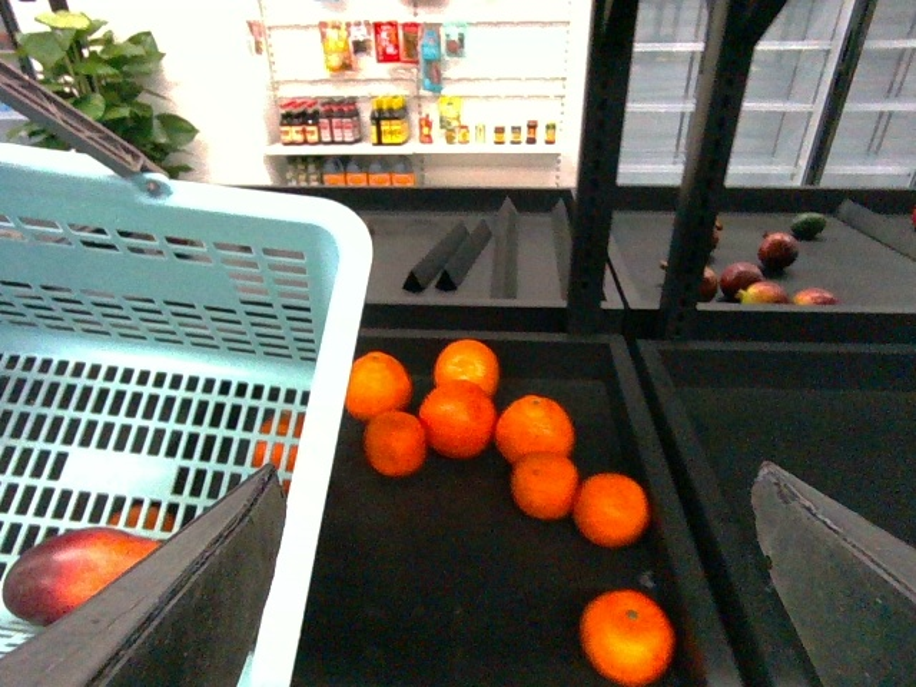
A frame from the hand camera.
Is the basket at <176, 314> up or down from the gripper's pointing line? down
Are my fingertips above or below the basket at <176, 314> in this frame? below
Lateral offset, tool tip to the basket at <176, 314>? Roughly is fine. 22 cm left
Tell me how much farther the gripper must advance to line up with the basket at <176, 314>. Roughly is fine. 30 cm
